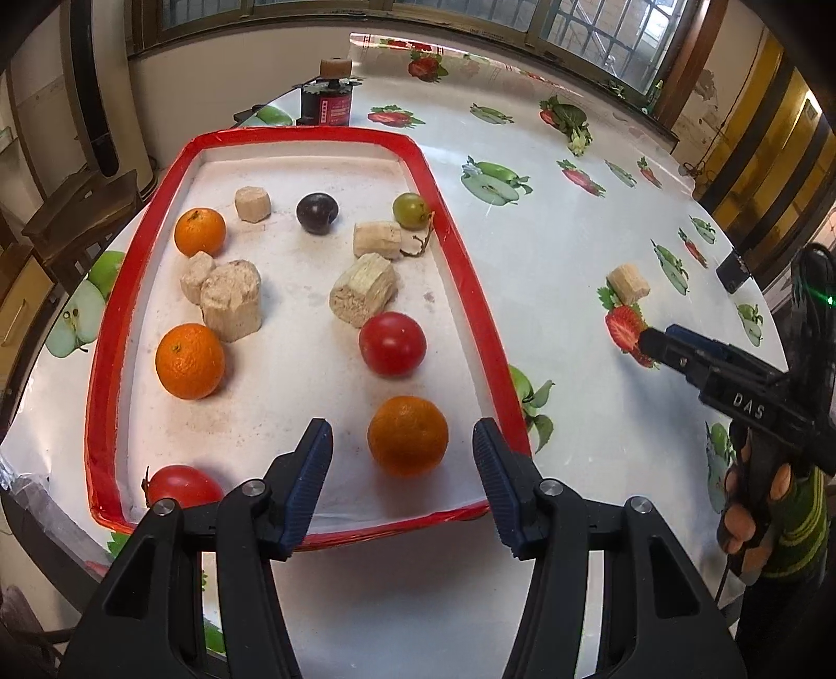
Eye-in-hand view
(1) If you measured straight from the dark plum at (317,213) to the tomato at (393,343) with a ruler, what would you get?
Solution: 10.7 centimeters.
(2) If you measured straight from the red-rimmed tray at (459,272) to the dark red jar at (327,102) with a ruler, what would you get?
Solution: 24.8 centimeters.
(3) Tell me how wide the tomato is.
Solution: 3.1 centimeters.
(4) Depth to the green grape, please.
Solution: 21.0 centimeters.
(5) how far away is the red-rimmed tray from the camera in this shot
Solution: 18.8 centimeters.
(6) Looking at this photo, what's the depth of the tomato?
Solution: 14.5 centimeters.
